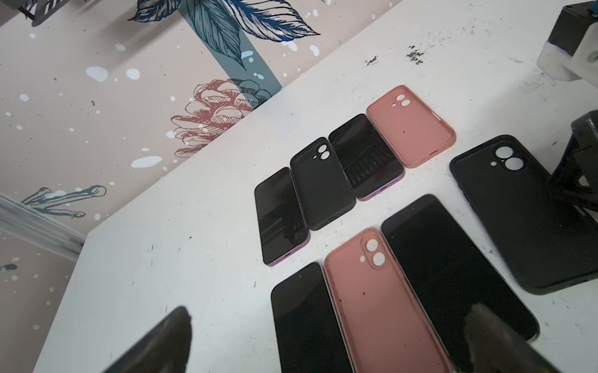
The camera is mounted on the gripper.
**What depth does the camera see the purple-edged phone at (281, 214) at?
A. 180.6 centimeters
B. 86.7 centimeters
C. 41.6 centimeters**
C. 41.6 centimeters

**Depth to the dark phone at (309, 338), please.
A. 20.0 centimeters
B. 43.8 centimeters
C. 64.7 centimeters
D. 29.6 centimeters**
D. 29.6 centimeters

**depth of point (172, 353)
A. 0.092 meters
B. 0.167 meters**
A. 0.092 meters

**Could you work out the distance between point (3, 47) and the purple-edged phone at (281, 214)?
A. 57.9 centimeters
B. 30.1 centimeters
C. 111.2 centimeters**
A. 57.9 centimeters

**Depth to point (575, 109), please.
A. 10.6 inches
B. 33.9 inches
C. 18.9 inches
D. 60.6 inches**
A. 10.6 inches

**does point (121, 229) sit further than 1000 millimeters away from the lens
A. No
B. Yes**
A. No

